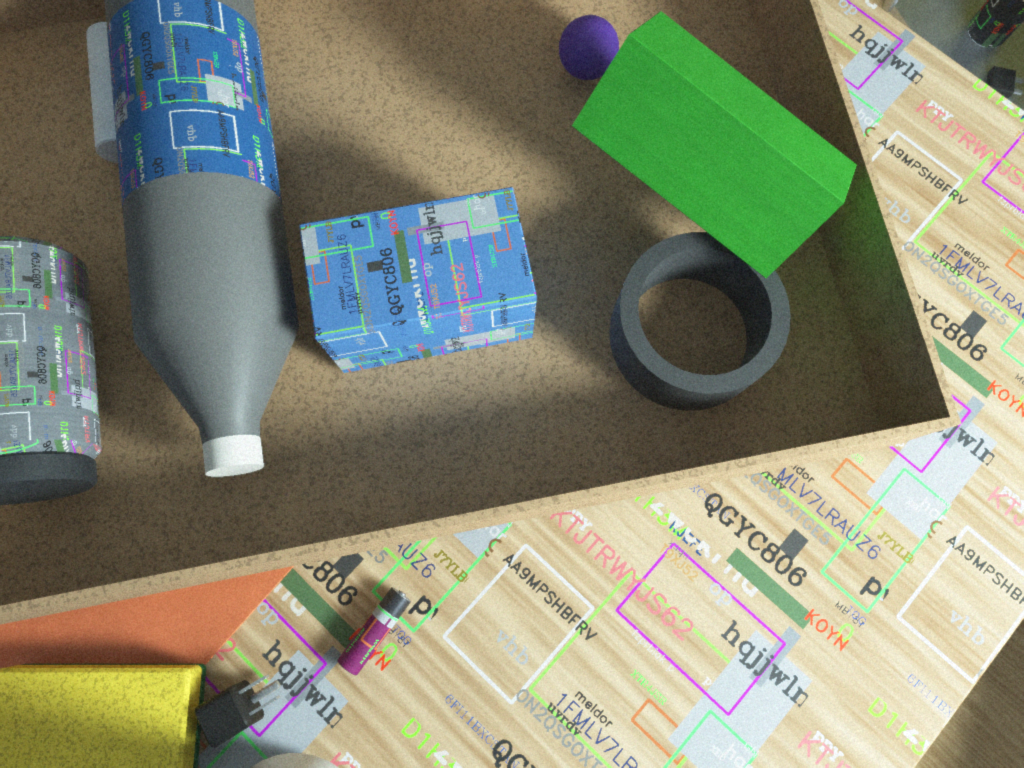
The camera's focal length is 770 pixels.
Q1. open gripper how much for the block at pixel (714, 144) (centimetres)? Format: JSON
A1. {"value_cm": 7.7}

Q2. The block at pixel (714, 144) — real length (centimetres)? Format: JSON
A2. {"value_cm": 13.8}

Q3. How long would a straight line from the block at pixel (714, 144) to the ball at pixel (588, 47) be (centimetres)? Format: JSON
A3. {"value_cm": 13.9}

